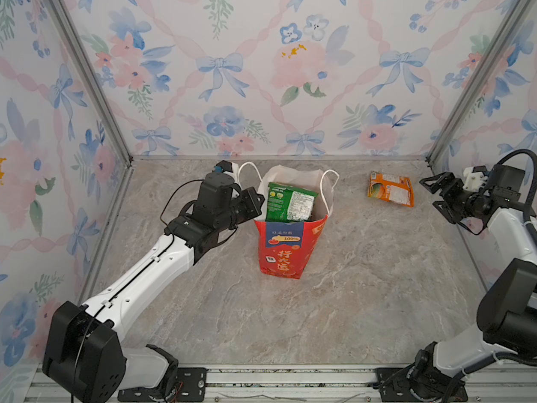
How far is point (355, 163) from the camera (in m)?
1.218
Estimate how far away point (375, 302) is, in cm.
88.5
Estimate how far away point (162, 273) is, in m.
0.503
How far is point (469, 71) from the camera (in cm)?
99.5
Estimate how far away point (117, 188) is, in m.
1.196
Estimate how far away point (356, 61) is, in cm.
98.0
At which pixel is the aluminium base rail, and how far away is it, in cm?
(240, 398), 74.0 cm
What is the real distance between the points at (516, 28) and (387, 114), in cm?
39.9
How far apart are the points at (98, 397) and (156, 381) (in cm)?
22.5
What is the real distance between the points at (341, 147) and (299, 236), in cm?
58.7
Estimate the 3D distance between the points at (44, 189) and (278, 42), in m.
0.741
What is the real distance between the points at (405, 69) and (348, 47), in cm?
20.3
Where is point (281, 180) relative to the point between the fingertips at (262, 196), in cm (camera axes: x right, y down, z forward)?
5.3, -4.3, 7.9
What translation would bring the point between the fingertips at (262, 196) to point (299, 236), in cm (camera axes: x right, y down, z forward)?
8.8, 9.5, -2.8
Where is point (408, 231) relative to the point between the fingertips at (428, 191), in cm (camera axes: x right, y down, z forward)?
1.0, 13.0, 14.2
